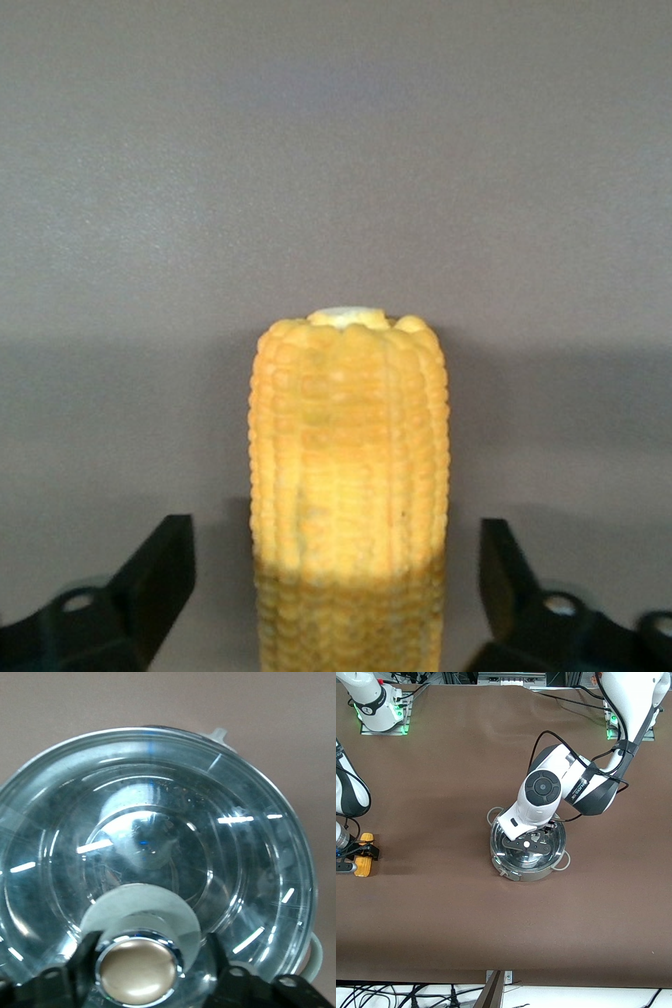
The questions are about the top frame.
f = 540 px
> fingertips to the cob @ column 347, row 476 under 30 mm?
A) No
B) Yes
A)
